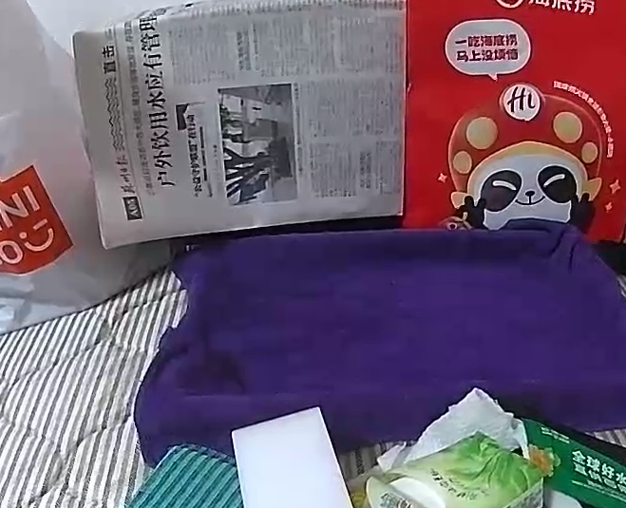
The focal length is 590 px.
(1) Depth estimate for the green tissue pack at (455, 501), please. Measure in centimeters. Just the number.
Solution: 24.5
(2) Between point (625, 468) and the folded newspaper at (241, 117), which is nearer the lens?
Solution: point (625, 468)
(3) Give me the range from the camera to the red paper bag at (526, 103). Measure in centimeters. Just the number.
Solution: 48.1
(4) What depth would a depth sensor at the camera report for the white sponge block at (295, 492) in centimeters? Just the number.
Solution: 25.7
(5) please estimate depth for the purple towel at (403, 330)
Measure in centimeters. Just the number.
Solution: 44.1
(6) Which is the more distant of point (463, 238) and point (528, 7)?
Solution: point (463, 238)
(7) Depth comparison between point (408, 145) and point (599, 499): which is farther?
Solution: point (408, 145)
